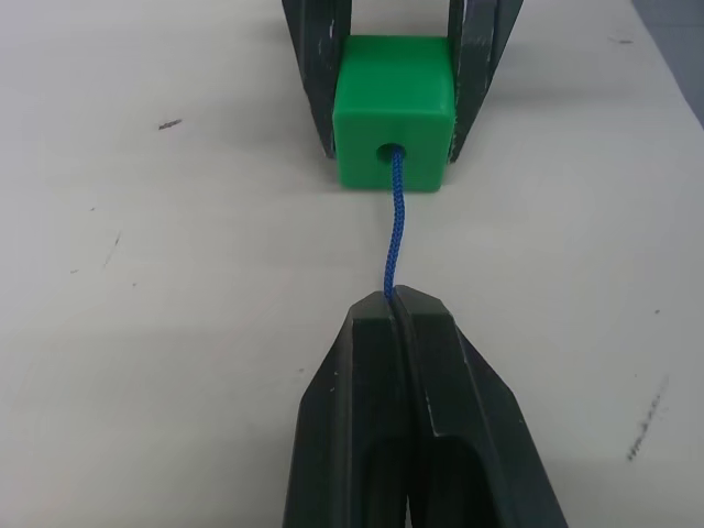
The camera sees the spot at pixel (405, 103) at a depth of 10 cm.
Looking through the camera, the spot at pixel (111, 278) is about 12 cm away.
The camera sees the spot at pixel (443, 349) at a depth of 7 cm.
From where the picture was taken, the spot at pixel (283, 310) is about 11 cm away.
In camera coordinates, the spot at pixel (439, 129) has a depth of 11 cm.
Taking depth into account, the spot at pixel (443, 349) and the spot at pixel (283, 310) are 6 cm apart.
